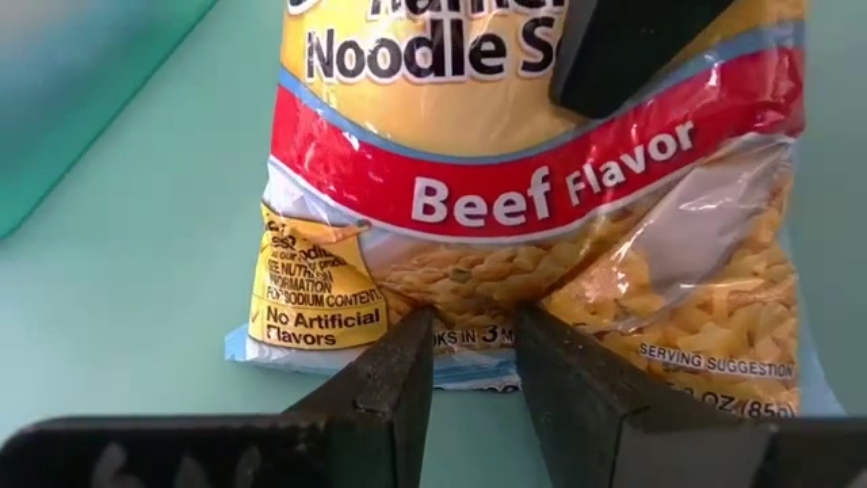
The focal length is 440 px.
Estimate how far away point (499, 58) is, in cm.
7.8
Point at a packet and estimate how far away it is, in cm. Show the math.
Position in the image: (462, 201)
Edge pixels: (262, 200), (785, 208)
Span in pixels = √((785 - 262)² + (208 - 200)²) = 523 px
True span ≈ 10.9 cm
Depth = focal length · true span / span in pixels = 440 · 10.9 / 523 = 9.2 cm
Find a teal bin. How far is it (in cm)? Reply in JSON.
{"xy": [86, 48], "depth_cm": 16.7}
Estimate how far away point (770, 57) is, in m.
0.078
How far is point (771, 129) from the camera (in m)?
0.081
